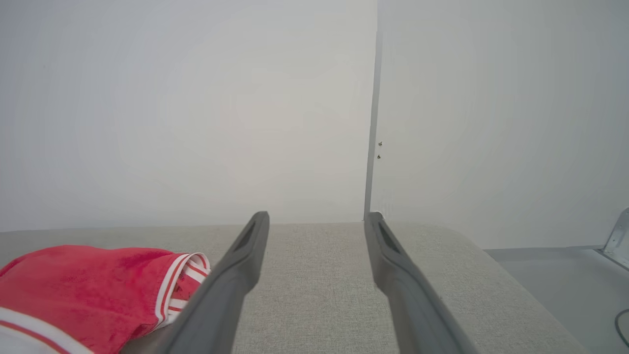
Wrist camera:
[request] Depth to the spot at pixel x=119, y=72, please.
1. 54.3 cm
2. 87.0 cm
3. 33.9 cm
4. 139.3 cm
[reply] 1
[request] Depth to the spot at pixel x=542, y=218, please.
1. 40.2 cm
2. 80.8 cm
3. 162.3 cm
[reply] 2
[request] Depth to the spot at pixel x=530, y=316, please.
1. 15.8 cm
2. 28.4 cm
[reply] 2
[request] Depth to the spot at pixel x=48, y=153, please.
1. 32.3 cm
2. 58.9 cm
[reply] 2
